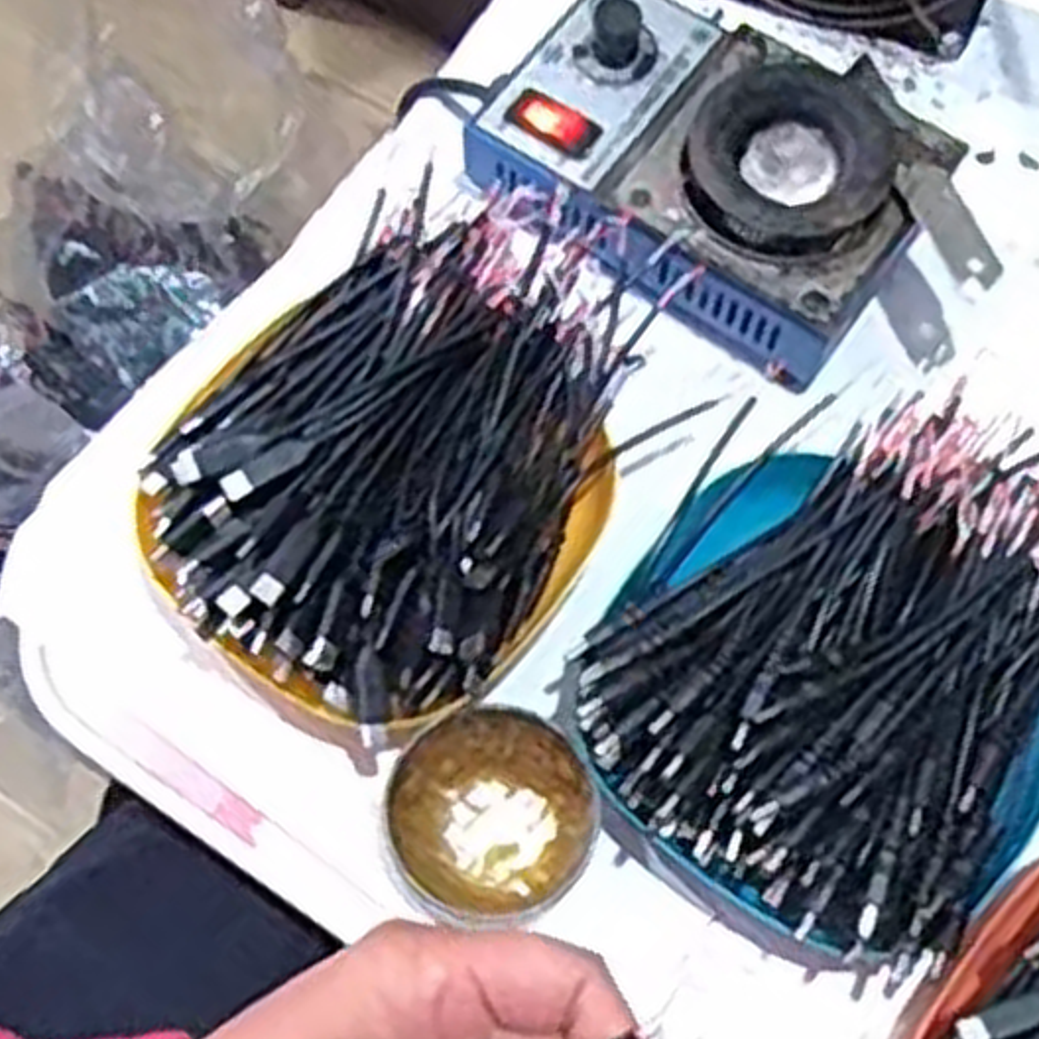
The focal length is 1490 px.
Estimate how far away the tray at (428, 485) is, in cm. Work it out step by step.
Edge pixels: (614, 218), (231, 660)
Physical size ~ 19.0 cm
Apparent size = sqrt((614 - 231)**2 + (660 - 218)**2) = 585 px
Distance = focal length * physical size / apparent size = 1490 * 19.0 / 585 = 48.4 cm
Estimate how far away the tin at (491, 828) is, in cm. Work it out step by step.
Edge pixels: (491, 705), (491, 925)
Physical size ~ 6.7 cm
Apparent size = 925 - 705 = 220 px
Distance = focal length * physical size / apparent size = 1490 * 6.7 / 220 = 45.4 cm
